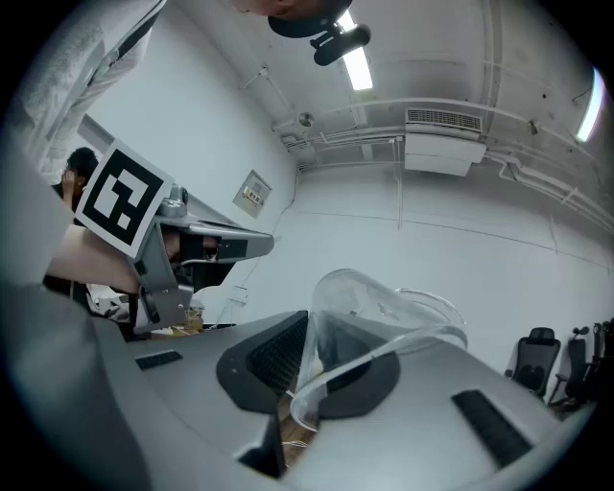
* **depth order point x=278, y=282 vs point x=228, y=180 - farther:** point x=278, y=282
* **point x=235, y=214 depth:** 6 ft
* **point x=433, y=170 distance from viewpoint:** 4 ft
